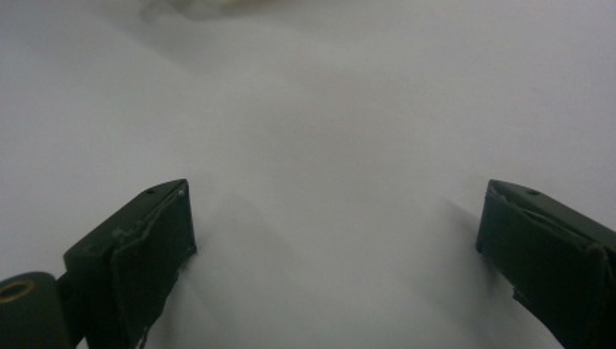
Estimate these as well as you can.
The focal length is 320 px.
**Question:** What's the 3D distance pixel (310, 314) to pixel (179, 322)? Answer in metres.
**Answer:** 0.041 metres

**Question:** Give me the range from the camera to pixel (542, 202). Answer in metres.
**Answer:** 0.072 metres

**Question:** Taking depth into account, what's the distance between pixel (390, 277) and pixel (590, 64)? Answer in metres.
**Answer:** 0.134 metres

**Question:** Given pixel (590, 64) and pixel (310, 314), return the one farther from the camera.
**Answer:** pixel (590, 64)

